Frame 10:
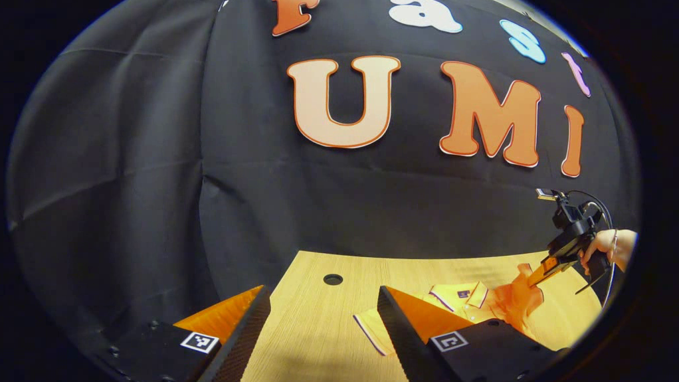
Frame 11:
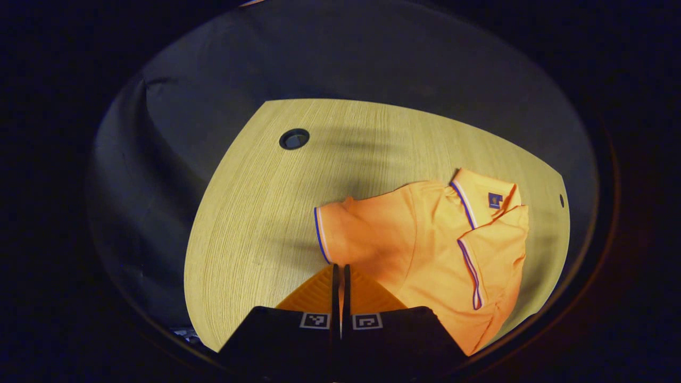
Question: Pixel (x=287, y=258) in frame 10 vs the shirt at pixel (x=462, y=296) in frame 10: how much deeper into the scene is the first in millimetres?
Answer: 274 mm

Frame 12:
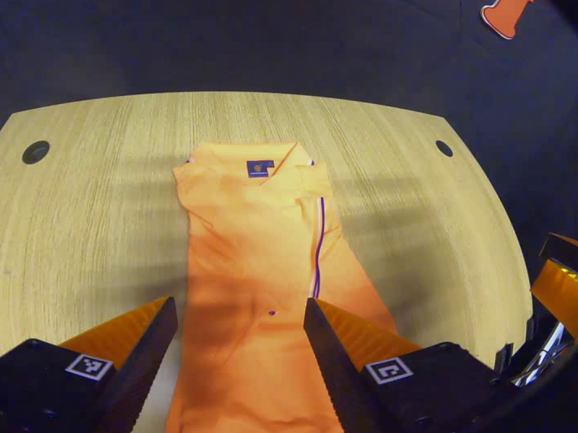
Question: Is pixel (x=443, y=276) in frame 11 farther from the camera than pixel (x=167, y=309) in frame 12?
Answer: yes

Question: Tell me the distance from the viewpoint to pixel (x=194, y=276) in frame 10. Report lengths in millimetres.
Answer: 529 mm

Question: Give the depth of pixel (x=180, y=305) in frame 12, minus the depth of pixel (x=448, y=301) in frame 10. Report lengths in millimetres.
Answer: -192 mm

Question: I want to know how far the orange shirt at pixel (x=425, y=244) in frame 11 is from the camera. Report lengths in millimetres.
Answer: 197 mm

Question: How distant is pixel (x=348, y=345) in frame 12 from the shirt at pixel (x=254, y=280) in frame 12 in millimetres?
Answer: 184 mm

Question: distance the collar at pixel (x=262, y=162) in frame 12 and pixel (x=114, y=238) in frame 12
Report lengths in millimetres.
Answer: 236 mm

